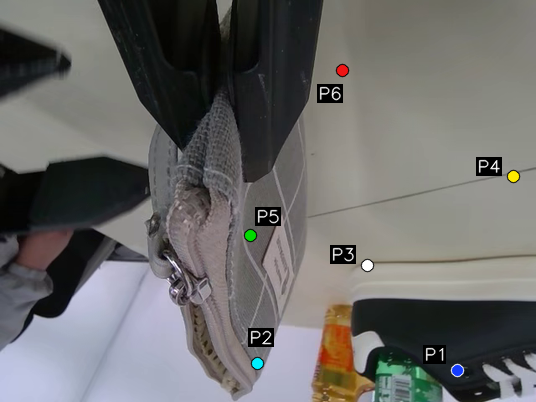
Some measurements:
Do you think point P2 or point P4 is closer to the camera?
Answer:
Point P2.
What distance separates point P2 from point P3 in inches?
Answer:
9.1 inches.
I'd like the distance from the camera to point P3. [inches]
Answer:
14.2 inches.
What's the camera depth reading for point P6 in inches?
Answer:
6.9 inches.
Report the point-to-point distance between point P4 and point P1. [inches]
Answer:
6.7 inches.
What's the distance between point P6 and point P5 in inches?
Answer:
4.2 inches.
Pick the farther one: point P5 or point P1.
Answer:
Point P1.
